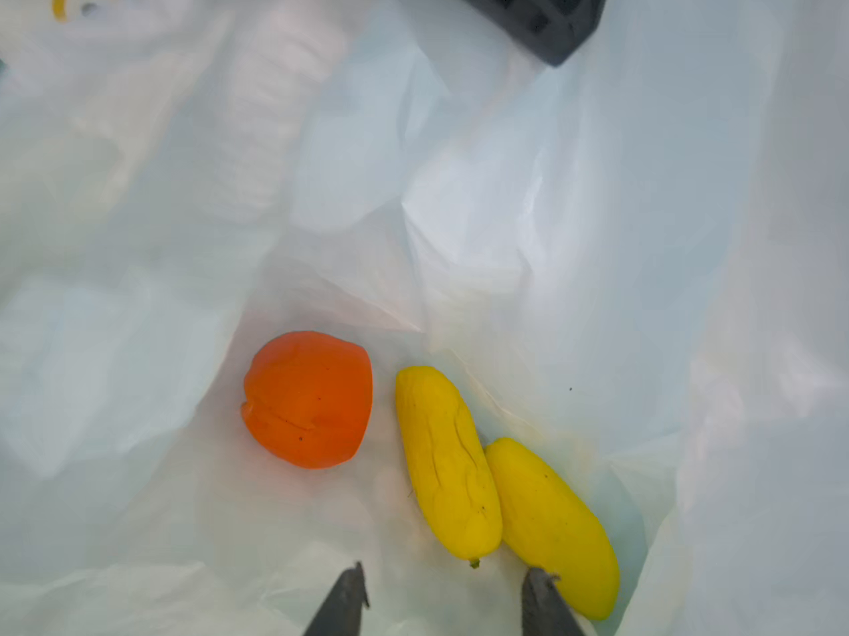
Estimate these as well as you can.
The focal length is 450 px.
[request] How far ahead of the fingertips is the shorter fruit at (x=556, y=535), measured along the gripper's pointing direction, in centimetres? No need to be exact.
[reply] 14 cm
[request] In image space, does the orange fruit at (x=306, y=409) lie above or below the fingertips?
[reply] above
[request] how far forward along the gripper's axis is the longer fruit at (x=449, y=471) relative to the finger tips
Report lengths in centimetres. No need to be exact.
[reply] 15 cm
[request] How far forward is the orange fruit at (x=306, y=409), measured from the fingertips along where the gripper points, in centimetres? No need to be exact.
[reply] 13 cm
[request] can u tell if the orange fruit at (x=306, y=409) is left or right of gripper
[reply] left
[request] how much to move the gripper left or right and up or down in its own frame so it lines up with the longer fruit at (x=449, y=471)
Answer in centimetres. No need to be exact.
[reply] 1 cm to the right, 11 cm down
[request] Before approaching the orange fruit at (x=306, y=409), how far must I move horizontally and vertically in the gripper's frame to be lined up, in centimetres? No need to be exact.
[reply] 7 cm to the left, 5 cm down
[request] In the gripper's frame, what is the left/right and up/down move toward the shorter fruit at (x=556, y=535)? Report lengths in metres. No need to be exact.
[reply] 0.08 m to the right, 0.15 m down
